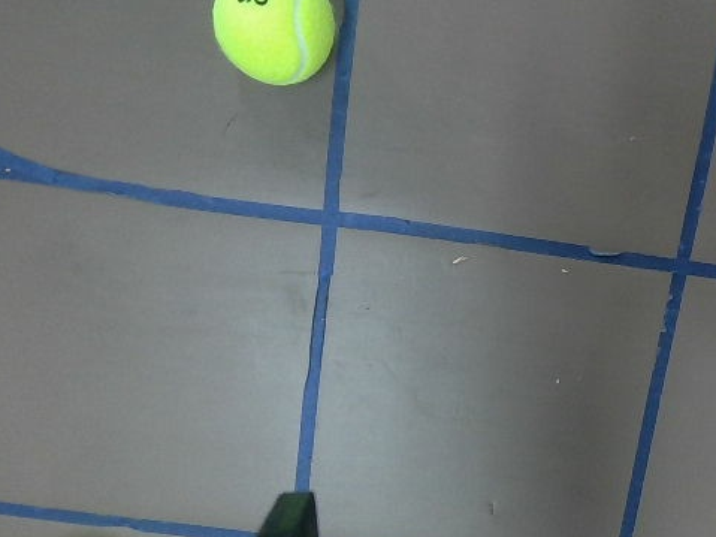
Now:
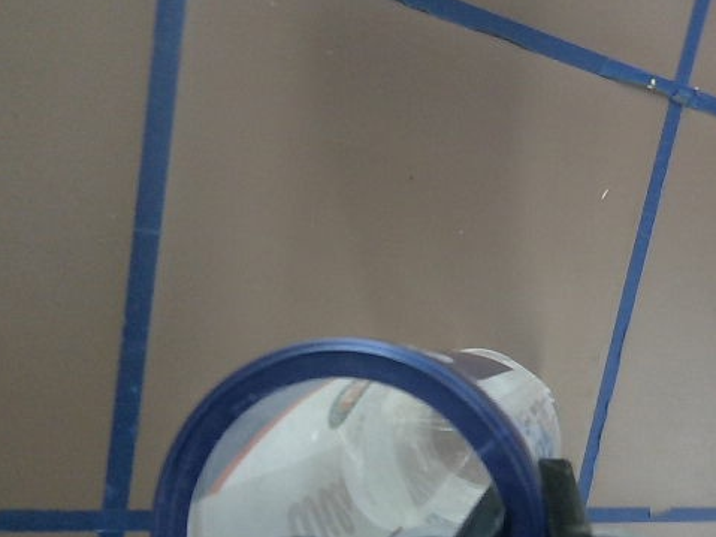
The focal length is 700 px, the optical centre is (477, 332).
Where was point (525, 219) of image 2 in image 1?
out of view
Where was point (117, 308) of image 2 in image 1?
[696, 130]
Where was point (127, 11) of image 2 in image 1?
out of view
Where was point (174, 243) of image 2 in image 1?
out of view
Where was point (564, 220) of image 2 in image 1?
out of view
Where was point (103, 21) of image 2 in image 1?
out of view
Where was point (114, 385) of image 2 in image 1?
[690, 179]
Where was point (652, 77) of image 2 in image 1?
out of view
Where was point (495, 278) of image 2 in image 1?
out of view
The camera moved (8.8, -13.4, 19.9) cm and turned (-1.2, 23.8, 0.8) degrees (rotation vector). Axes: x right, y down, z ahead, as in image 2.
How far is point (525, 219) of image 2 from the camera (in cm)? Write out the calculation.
Same point in image 1: out of view, so can't triangulate
Depth by eye ≈ 34.7 cm
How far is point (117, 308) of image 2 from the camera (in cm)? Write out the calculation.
Same point in image 1: (696, 130)
Lens distortion: small
Without the rotation = (696, 130) rotated by (1.2, -23.8, -0.8) degrees = (396, 121)
Parallax in x = 396 − 117 = 279 px
Pixels from centre = 396 − 477 = -81 px
Depth = (focal length × move right − pixels from centre × move ahead) ÷ parallax = (700 × 8.8 − (-81) × 19.9) ÷ 279 = (6160 − (-1611.9)) ÷ 279 = 7771.9 ÷ 279 = 27.9 cm
